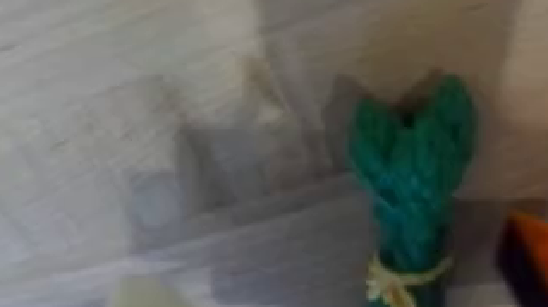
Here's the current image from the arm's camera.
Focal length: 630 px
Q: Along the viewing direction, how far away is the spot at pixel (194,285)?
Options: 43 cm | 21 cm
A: 21 cm
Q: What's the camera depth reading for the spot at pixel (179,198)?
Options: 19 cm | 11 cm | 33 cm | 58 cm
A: 19 cm
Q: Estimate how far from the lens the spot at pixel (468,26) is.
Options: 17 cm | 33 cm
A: 17 cm
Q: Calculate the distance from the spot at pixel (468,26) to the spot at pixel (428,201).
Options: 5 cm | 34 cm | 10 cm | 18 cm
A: 5 cm
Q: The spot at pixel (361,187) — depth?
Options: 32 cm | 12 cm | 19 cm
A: 19 cm
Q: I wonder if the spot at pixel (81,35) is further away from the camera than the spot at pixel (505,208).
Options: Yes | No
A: No
